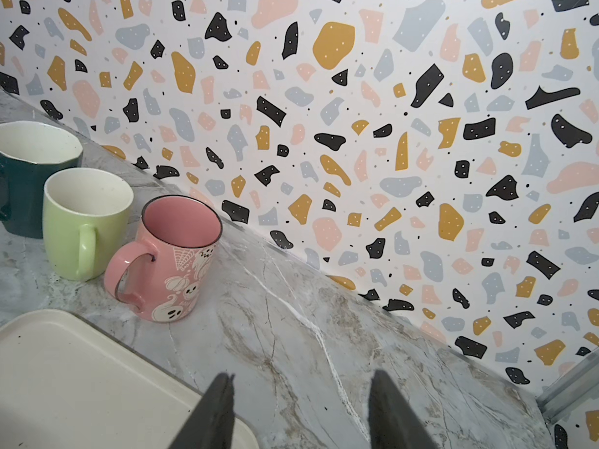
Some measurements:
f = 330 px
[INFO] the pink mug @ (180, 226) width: 81 mm.
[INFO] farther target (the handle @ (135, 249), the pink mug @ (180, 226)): The pink mug.
